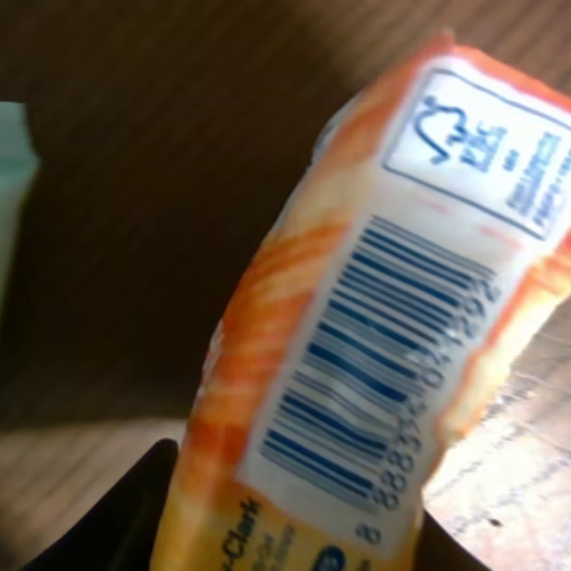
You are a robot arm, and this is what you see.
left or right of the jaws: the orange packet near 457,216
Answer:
Right, I think.
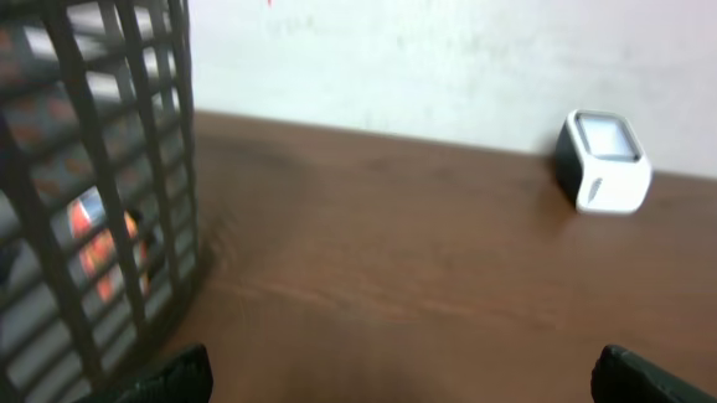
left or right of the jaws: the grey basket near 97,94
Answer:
Left, I think.
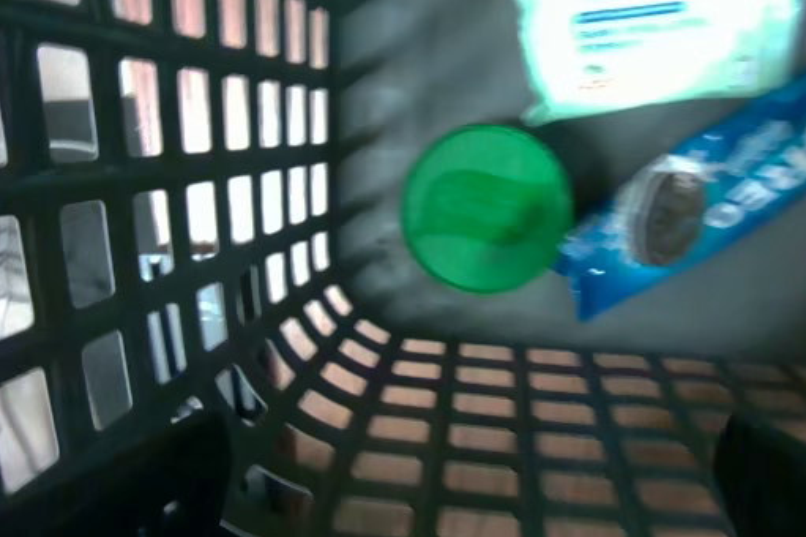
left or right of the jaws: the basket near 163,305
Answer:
Left, I think.
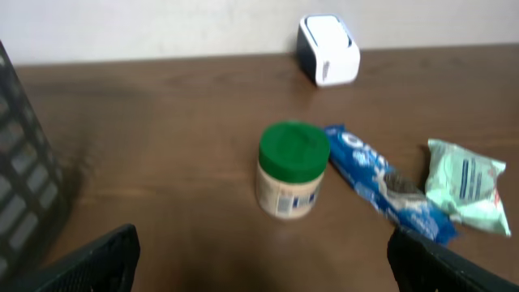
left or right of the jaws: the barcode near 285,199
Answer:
Right, I think.
